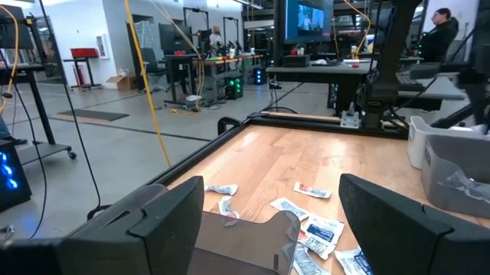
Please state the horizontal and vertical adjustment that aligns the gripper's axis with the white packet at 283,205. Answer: 47 millimeters to the right; 178 millimeters down
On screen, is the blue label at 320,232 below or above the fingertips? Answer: below
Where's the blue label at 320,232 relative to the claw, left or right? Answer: right
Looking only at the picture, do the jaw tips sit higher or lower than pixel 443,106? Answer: lower
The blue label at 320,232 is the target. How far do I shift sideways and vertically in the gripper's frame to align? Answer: 88 millimeters to the right; 176 millimeters down
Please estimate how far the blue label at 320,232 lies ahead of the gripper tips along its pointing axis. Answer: about 175 millimeters
